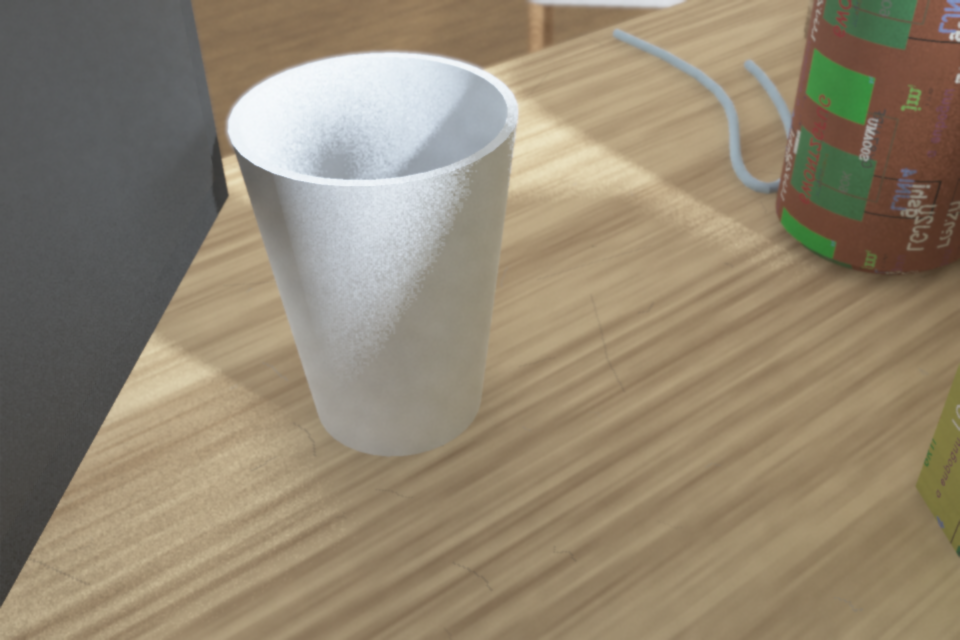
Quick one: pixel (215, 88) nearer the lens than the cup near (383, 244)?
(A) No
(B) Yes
A
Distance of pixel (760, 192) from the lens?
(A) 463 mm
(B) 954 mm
A
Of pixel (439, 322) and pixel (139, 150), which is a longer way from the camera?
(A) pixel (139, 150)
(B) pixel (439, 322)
B
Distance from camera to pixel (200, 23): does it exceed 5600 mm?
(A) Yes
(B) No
B
